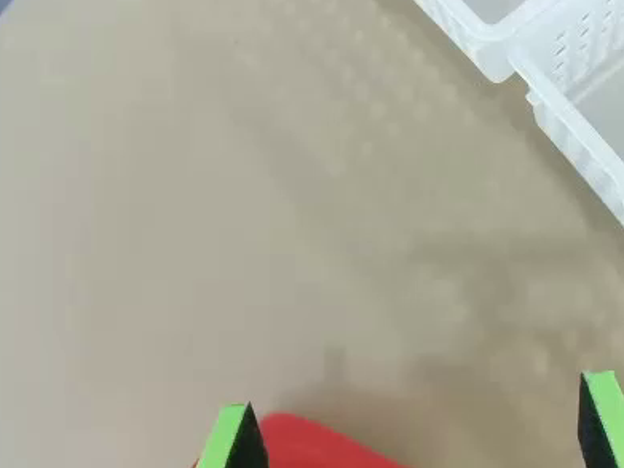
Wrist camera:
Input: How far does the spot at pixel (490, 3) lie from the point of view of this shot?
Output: 246 millimeters
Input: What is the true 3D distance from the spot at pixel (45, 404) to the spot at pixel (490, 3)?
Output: 321 millimeters
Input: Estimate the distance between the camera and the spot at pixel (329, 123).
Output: 266 millimeters
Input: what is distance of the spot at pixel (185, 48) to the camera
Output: 297 millimeters
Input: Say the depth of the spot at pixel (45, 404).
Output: 305 millimeters
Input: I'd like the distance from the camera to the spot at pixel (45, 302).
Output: 311 millimeters
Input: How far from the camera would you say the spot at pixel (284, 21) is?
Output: 280 millimeters
